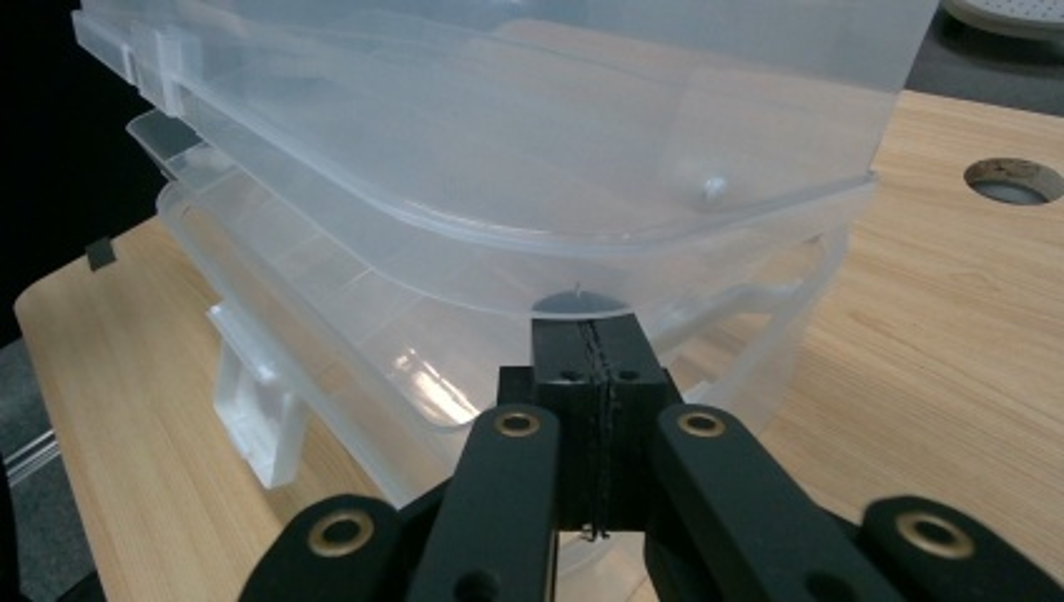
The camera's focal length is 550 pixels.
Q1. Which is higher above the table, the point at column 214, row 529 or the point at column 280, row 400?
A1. It's the point at column 280, row 400.

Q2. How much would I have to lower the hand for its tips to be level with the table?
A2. The drop is 15.8 cm.

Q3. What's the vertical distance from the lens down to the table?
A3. It's 24.4 cm up.

